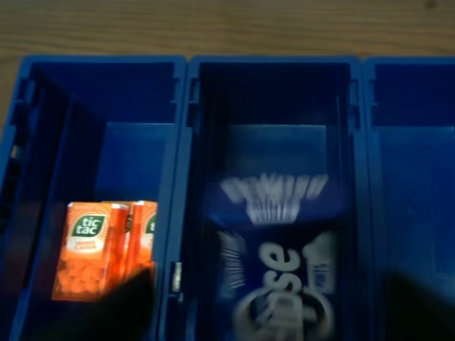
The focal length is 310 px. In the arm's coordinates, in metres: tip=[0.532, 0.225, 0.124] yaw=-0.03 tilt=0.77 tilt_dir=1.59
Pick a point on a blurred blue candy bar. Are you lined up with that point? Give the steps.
Blurred blue candy bar: pixel (276, 275)
Spot straight below the gripper: (281, 265)
Gap right in the picture ≈ -0.003 m
Gap up in the picture ≈ -0.006 m
Picture right, in the arm's axes = (cos(yaw), sin(yaw)) = (cos(-0.03), sin(-0.03)) = (1.000, -0.030)
Picture up, in the arm's axes = (-sin(yaw), cos(yaw)) = (0.030, 1.000)
Move = gap right · picture right + gap up · picture up = -0.003 · (1.000, -0.030) + (-0.006) · (0.030, 1.000) = (-0.003, -0.006) m
Target = tip + move = (0.532, 0.225) + (-0.003, -0.006) = (0.529, 0.219) m
Length of the move = √((-0.003)² + (-0.006)²) = 0.007 m
Lined up (within 0.02 m)? 0.007 < 0.02, so yes
